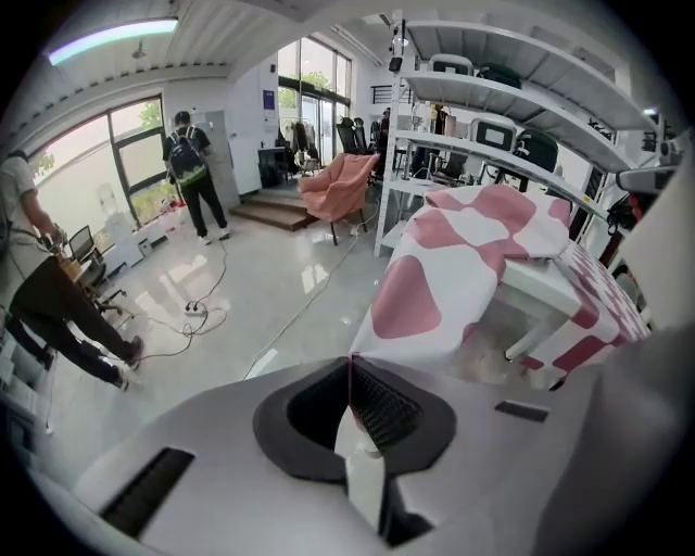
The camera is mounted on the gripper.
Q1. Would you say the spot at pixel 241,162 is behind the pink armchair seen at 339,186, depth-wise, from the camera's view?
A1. yes

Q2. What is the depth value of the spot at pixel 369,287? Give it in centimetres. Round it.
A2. 121

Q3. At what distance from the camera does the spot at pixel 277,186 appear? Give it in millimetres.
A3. 2988

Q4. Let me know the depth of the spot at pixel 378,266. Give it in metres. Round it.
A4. 1.41

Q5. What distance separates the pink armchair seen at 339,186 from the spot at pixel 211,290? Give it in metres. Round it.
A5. 1.43

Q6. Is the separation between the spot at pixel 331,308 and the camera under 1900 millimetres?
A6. yes

